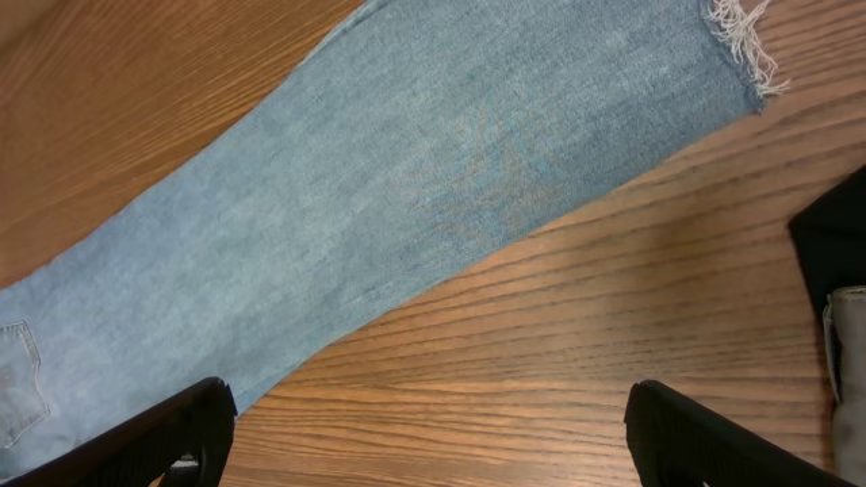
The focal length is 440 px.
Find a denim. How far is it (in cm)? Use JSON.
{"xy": [467, 114], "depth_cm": 25.0}
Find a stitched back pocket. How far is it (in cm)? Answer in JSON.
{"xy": [29, 394], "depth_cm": 55.4}
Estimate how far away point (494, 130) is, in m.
0.245
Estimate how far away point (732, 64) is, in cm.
19.4
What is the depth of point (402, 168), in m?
0.274
